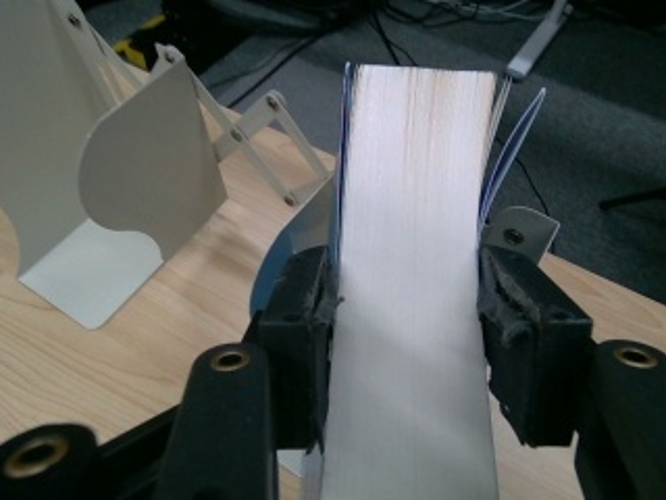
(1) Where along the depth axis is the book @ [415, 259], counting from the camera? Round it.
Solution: 9 cm
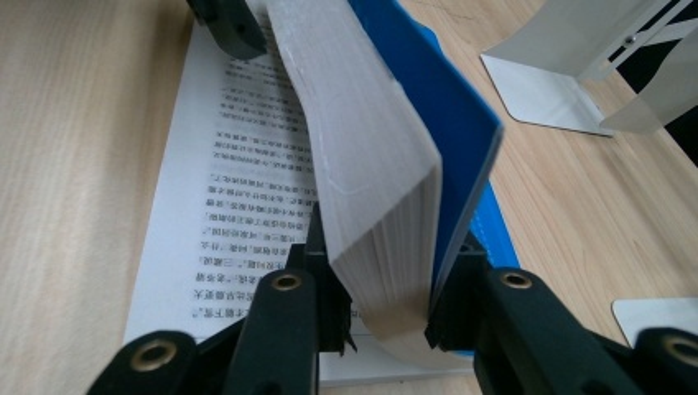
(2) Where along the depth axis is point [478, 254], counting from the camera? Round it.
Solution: 8 cm
